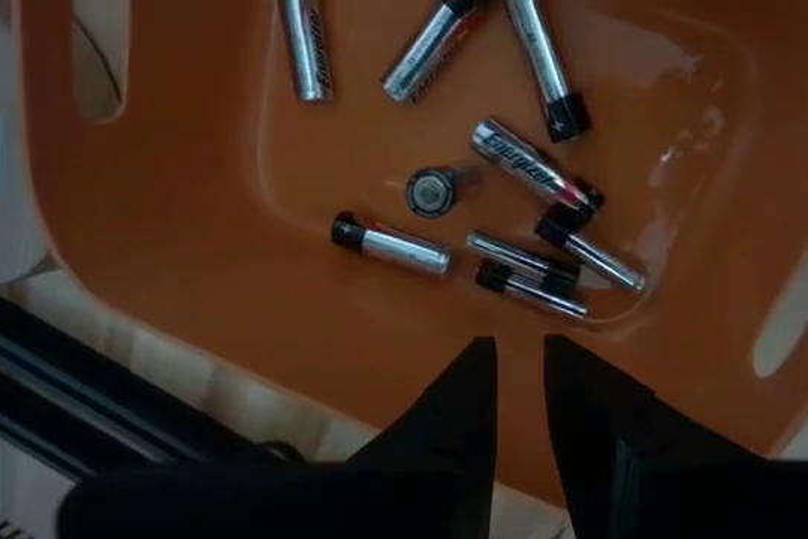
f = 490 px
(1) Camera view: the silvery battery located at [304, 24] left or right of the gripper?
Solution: Left.
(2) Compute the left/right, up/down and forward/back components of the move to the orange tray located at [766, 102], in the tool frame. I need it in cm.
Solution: Right 8.1 cm; up 5.4 cm; forward 5.9 cm.
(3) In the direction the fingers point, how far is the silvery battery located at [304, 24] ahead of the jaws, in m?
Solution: About 0.090 m.
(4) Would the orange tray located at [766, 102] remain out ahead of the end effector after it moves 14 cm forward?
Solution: Nope.
